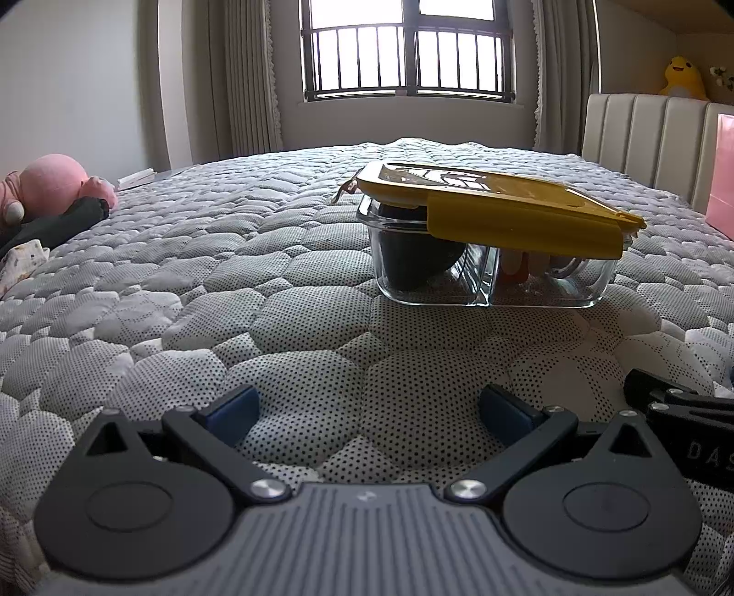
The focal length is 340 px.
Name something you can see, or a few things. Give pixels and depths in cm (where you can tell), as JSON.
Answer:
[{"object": "quilted mattress", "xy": [229, 275], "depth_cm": 26.3}, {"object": "pink plush", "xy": [55, 184]}, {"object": "yellow lid", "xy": [500, 202], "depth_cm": 15.3}, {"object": "clear glass box", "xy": [486, 280]}]

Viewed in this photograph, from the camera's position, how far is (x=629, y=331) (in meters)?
0.17

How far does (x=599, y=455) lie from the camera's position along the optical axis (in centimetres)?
6.2

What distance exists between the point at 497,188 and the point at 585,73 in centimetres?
225.9

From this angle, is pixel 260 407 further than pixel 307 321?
No

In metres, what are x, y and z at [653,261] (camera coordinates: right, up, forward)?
(0.302, 0.051, 0.266)

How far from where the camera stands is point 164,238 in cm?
36.7

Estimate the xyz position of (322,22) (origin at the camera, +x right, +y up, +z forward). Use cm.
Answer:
(-29.9, 188.3, 164.3)

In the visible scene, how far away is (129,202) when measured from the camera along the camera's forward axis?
706 mm

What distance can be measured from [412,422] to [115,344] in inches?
7.70

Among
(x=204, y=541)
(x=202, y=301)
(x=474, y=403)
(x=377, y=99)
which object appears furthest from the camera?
(x=377, y=99)

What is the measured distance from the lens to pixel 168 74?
1.18 metres

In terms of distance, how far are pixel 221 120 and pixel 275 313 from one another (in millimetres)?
2200

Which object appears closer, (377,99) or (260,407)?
(260,407)

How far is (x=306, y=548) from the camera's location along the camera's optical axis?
0.04 metres

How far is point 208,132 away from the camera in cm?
172.2

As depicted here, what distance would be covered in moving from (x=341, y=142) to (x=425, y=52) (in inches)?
33.25

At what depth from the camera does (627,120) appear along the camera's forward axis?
82.3 cm
